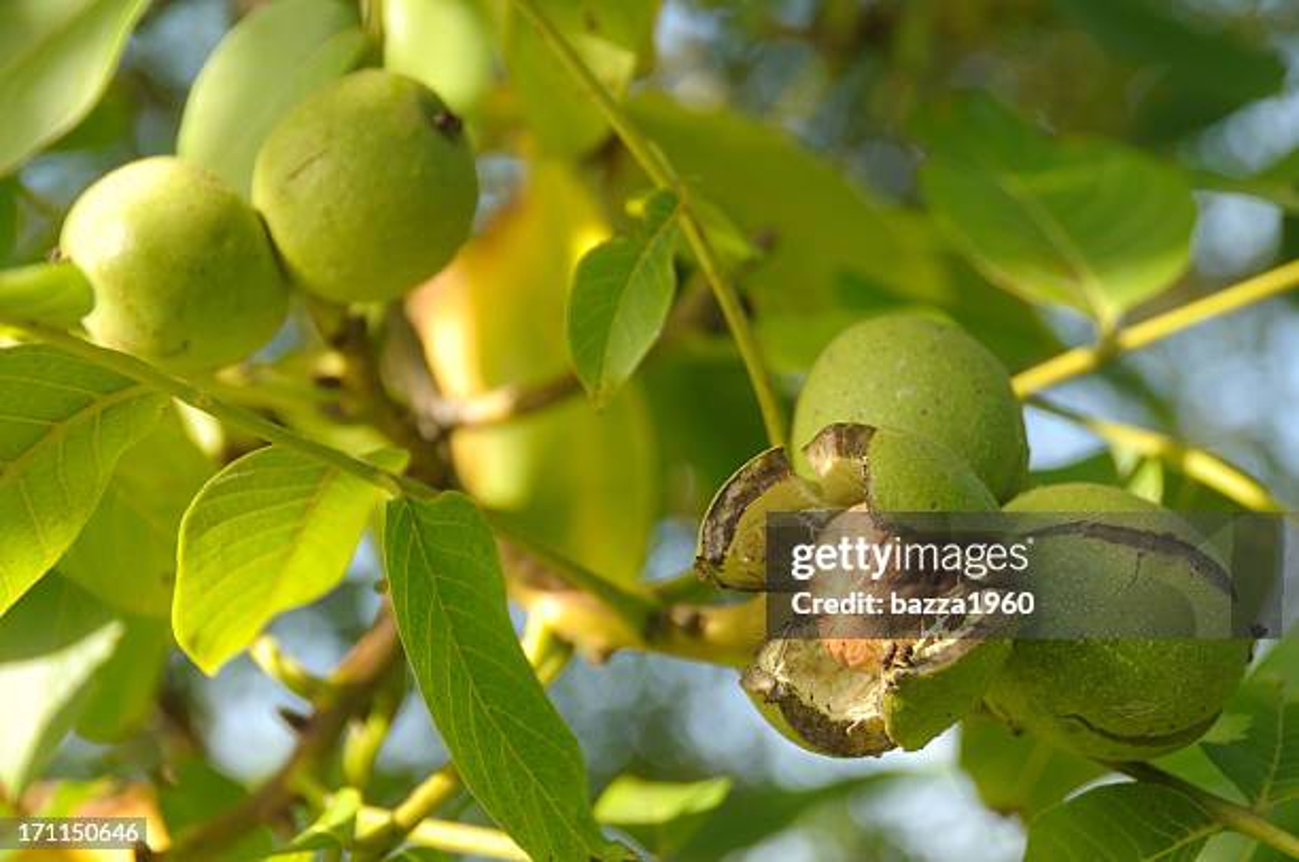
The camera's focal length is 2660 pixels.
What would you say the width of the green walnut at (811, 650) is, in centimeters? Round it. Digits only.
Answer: 5
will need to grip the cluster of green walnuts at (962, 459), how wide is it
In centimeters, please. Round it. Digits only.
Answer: 9
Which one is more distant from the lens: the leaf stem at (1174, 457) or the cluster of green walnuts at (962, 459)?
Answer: leaf stem
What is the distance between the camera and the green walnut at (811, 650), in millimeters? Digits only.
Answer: 480
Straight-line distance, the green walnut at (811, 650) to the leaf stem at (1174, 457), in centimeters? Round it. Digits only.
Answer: 15
